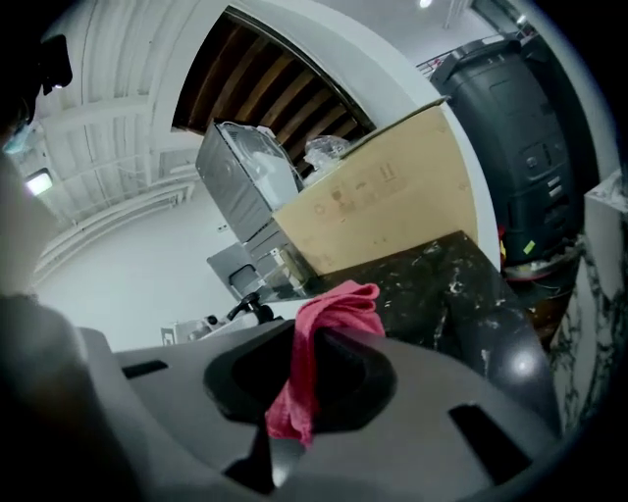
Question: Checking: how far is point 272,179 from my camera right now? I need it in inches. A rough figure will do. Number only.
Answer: 33

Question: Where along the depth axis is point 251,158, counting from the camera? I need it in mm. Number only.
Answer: 839

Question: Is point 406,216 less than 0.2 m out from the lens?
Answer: no

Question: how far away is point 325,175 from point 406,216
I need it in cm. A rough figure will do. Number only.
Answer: 21

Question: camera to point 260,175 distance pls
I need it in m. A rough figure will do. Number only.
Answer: 0.85

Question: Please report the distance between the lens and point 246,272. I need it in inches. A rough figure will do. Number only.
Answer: 91

